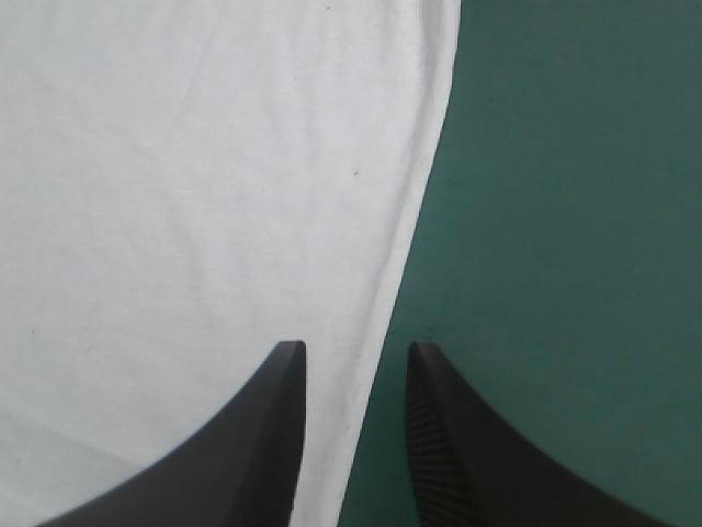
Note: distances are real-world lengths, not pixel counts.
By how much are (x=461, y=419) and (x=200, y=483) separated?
41mm

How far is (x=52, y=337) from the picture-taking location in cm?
29.2

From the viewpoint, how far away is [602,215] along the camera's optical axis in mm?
286

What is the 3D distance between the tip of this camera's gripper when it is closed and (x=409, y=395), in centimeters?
1.4

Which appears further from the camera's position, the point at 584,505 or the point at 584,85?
the point at 584,85

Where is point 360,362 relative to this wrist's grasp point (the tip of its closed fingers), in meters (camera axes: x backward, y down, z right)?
(-0.150, 0.031, 0.004)

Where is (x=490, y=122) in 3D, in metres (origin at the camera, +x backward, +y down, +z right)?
(-0.305, -0.065, 0.079)

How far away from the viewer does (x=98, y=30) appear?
339 millimetres

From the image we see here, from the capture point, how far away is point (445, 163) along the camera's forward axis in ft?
0.99

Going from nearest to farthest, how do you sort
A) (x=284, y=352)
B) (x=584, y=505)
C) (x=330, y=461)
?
1. (x=584, y=505)
2. (x=284, y=352)
3. (x=330, y=461)

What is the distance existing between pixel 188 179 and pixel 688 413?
282mm

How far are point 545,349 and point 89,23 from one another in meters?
0.33

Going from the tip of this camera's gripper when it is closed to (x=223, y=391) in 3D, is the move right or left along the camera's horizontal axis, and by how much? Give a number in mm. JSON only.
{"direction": "left", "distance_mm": 66}

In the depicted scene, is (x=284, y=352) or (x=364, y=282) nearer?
(x=284, y=352)

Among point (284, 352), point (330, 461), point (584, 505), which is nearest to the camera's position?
point (584, 505)

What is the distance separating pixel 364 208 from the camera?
0.29m

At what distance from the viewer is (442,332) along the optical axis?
279 mm

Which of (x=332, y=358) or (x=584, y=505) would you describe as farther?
(x=332, y=358)

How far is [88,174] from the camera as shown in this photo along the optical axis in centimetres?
31.4

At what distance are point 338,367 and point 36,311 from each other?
16.7 centimetres

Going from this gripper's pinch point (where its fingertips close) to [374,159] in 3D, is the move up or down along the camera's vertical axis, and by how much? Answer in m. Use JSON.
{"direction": "up", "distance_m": 0.075}

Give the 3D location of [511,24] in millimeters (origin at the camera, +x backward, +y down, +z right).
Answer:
(-321, -125, 95)

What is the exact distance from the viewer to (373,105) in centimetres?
30.1

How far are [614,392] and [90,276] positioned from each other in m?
0.28

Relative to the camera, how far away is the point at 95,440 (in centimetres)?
27.9

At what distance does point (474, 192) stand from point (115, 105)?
0.22 m

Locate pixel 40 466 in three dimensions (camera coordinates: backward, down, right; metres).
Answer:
(-0.278, 0.116, -0.157)
